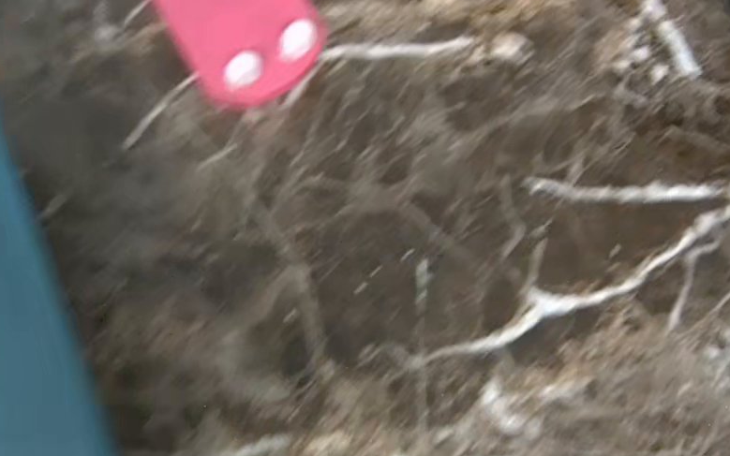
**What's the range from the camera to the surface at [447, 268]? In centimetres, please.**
24 cm.

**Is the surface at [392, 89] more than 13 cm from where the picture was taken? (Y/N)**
Y.

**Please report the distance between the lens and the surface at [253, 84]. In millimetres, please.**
249 mm.

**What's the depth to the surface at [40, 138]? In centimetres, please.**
24 cm.

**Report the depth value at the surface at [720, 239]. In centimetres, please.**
27 cm.

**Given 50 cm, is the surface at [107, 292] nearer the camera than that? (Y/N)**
Y.

